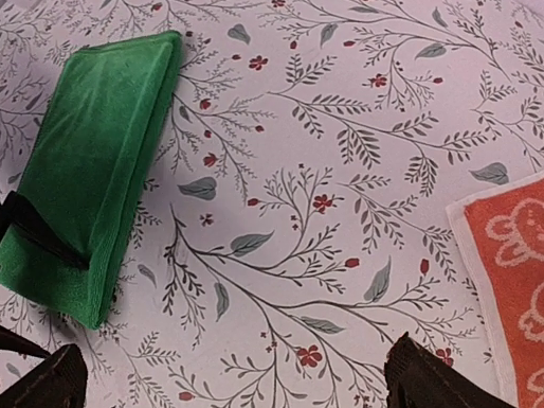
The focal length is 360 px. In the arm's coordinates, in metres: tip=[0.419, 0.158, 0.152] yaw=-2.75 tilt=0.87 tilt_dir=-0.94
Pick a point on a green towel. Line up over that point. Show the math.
Green towel: pixel (86, 173)
Going straight down, the gripper lands at: (298, 341)
Offset right in the picture: about -0.179 m
Offset up in the picture: about 0.144 m
Picture right, in the arm's axes = (cos(yaw), sin(yaw)) = (cos(-2.75), sin(-2.75)) = (-0.924, -0.382)
Picture up, in the arm's axes = (-sin(yaw), cos(yaw)) = (0.382, -0.924)
Move = offset right * picture right + offset up * picture up = -0.179 * (-0.924, -0.382) + 0.144 * (0.382, -0.924) = (0.220, -0.065) m
Goal = tip + move = (0.419, 0.158) + (0.220, -0.065) = (0.639, 0.093) m
Distance to move = sqrt(0.220^2 + (-0.065)^2) = 0.229 m
Already lined up (within 0.02 m)? 0.229 >= 0.02, so no
